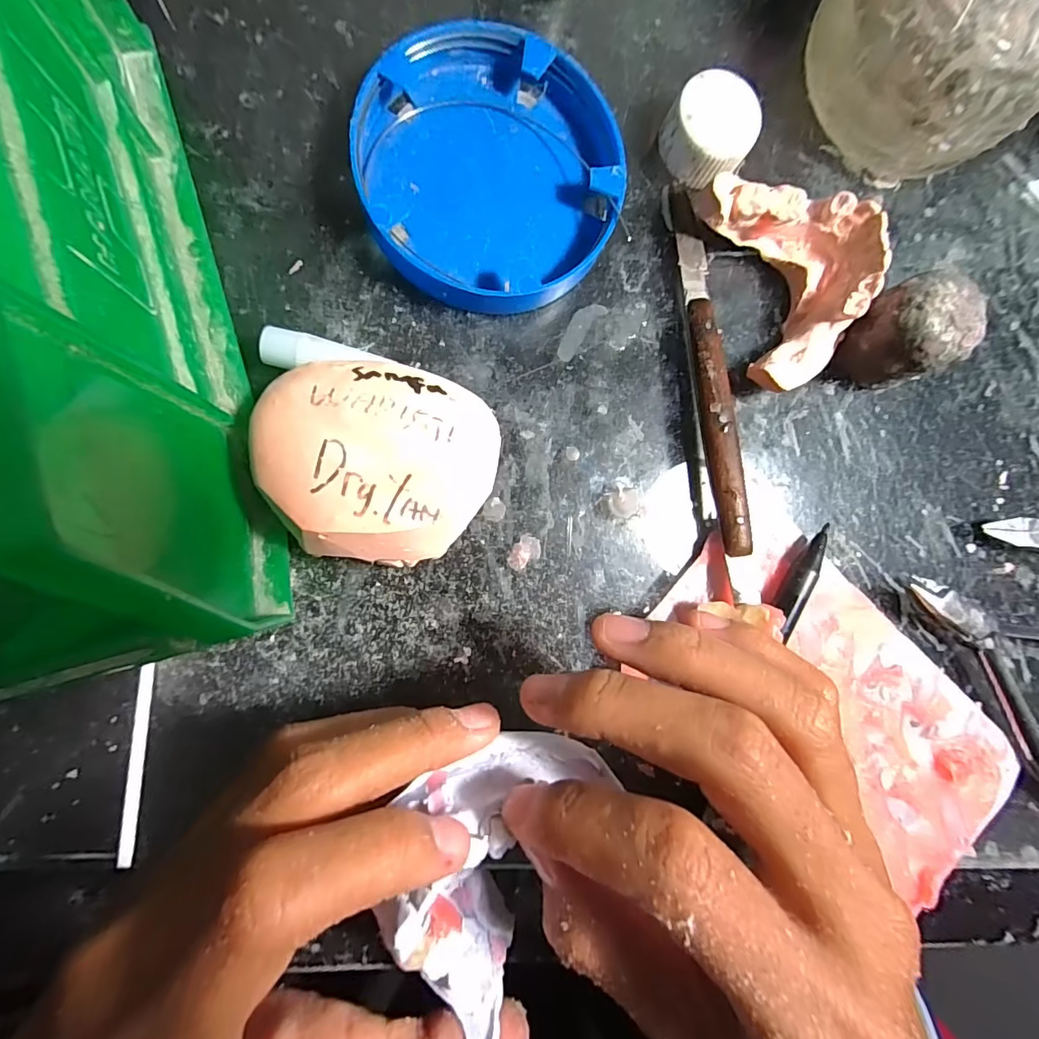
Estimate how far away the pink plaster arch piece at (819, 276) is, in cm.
15.7
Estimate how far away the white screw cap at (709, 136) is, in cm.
15.9
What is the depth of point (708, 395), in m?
0.153
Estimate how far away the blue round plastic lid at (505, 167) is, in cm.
14.8
